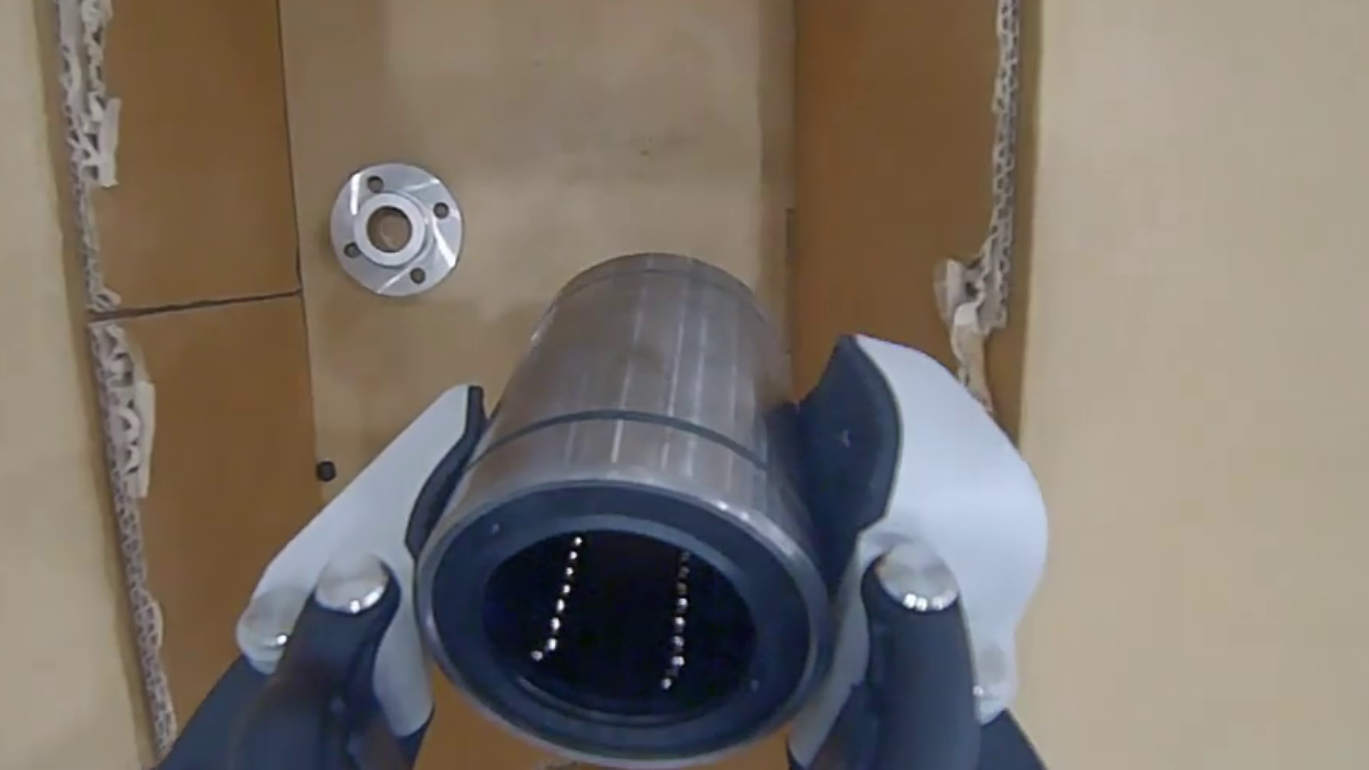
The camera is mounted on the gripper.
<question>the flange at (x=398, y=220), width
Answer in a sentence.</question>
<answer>The breadth of the flange at (x=398, y=220) is about 55 mm.</answer>
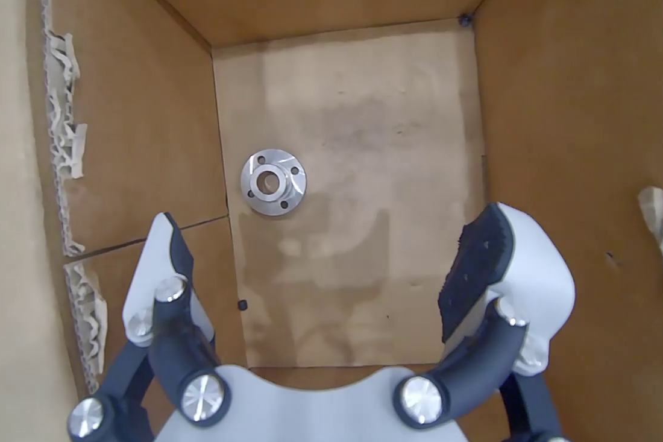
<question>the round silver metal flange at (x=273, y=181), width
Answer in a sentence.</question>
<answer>The breadth of the round silver metal flange at (x=273, y=181) is about 55 mm.</answer>
